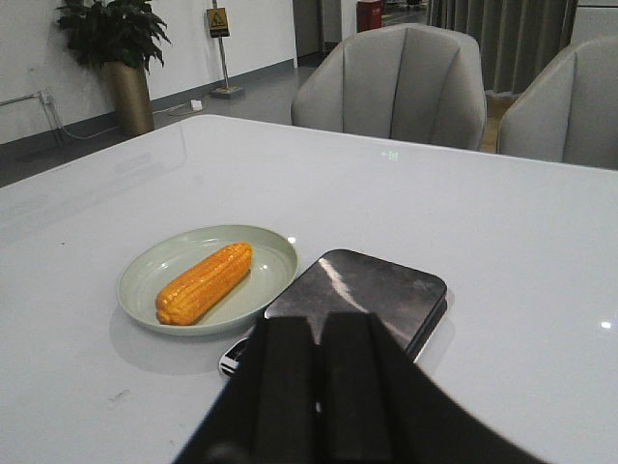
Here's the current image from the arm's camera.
To move the corn to the centre of the picture, should it be slid right or left?
Answer:
right
Suppose the picture is rotated 270 degrees clockwise. Is the corn then in the top or bottom half?
Answer:
bottom
